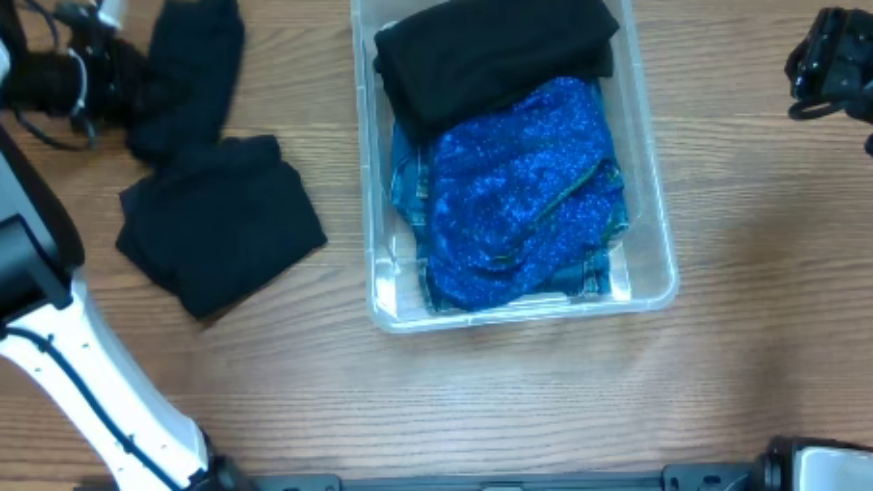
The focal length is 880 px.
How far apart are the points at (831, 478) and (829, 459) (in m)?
0.015
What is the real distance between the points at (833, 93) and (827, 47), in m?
0.039
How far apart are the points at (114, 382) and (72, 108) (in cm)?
31.0
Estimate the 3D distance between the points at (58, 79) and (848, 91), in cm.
65.8
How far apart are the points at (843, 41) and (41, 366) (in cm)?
57.9
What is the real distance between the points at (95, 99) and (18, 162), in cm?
28.6
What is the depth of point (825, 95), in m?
0.595
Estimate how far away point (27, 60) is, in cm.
78.2
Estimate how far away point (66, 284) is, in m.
0.568
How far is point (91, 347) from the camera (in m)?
0.596
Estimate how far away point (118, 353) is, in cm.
64.0
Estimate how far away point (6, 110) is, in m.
0.780
